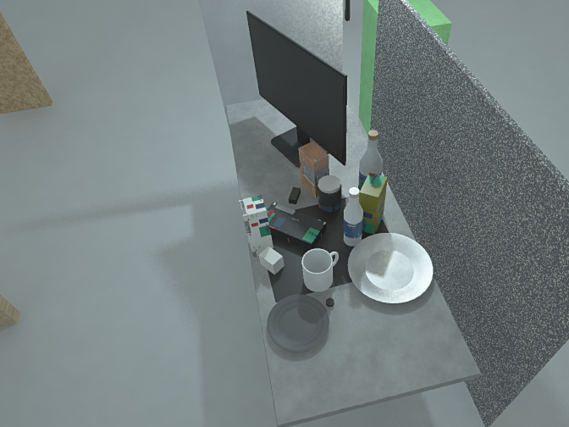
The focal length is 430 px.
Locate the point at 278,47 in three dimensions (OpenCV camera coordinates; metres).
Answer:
(-0.019, -0.580, 1.518)

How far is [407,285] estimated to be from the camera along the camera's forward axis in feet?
4.229

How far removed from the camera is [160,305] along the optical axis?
204.6 centimetres

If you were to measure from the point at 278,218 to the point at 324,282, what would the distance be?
0.303 metres

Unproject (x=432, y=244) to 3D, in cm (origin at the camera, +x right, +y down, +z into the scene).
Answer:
(60.2, 12.6, 172.4)

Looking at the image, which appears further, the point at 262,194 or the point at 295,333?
the point at 262,194

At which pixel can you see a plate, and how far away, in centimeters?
(298, 323), 124.8 centimeters

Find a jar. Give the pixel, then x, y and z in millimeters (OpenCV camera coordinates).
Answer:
[329, 193], at (153, -67, 1449)

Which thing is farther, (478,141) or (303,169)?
(303,169)

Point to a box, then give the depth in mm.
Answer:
(271, 260), 1342 mm

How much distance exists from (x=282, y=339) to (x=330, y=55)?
1.282 meters

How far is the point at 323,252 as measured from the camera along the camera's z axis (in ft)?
4.262

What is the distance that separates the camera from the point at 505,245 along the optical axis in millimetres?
1178

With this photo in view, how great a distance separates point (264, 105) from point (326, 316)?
1104mm

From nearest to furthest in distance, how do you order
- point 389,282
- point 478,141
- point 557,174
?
point 557,174 < point 478,141 < point 389,282

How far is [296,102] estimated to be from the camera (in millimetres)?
1600

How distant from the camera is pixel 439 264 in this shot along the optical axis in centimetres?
168.5

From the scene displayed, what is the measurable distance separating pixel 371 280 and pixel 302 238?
0.257 meters

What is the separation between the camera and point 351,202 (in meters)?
1.277

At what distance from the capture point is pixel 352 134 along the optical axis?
5.881ft
